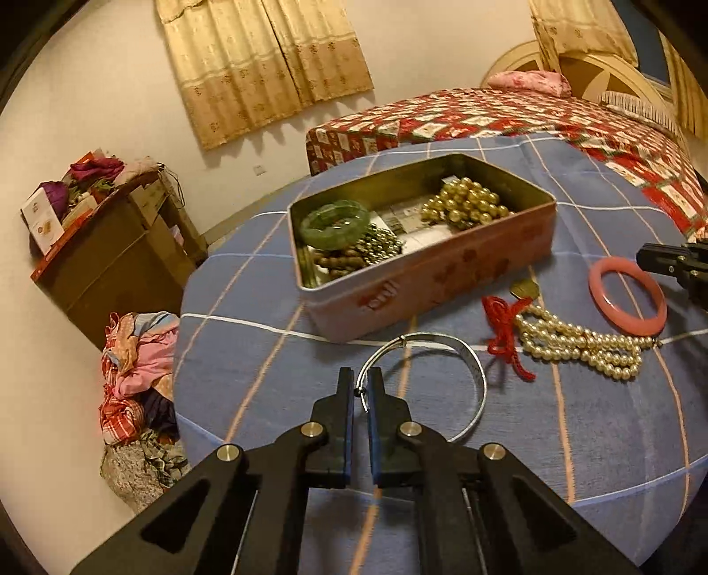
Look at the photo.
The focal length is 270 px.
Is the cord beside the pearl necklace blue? No, the cord is red.
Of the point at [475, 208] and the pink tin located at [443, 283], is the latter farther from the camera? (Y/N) N
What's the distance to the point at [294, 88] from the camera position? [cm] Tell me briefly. Estimated at 155.1 centimeters.
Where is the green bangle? The green bangle is in the open tin, on top of some beads.
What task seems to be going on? The gripper seems to be handling a silver bangle, perhaps to sort the jewelry into the tin.
